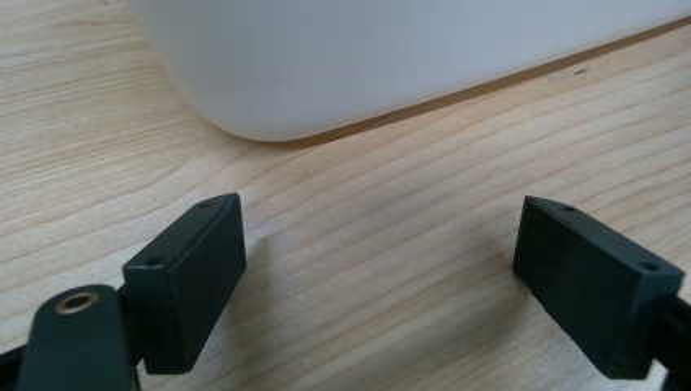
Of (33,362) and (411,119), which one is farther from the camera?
(411,119)

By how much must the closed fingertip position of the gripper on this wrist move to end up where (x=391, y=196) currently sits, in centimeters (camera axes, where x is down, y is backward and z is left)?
(-0.7, 0.0, -0.5)

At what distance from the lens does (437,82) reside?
0.112 metres

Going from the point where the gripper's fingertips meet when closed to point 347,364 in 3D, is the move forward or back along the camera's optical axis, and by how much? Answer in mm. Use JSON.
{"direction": "back", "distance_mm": 23}

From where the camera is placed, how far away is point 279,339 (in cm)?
9.4

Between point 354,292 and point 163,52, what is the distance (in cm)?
8.1

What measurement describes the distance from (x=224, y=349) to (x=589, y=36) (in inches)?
6.11

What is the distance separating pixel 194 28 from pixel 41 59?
113 millimetres

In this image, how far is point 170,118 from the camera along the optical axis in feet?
0.420

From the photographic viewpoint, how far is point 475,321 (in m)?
0.096

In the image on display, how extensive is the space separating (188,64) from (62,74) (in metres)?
0.089

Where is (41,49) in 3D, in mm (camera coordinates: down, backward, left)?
(-60, -144, 125)

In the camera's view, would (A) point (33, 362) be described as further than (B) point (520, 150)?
No

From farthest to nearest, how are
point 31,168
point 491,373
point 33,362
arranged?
point 31,168 → point 491,373 → point 33,362

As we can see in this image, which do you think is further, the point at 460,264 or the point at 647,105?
the point at 647,105

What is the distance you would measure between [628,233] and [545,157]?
0.034m

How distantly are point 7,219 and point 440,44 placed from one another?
14.0 centimetres

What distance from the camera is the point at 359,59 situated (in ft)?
0.301

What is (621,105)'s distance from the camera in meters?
0.132

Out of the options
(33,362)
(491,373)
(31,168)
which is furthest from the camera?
(31,168)

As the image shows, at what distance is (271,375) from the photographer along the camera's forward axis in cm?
9.0

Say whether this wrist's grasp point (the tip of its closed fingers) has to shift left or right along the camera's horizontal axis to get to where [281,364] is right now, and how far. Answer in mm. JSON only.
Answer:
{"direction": "left", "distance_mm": 26}

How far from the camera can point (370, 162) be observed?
0.120 m

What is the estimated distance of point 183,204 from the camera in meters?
0.112

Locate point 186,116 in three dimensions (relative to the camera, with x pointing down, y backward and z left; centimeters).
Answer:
(-2.9, -12.8, 5.8)

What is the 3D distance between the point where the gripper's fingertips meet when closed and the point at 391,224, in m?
0.006

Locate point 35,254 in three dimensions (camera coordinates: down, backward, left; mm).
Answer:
(17, -103, 91)
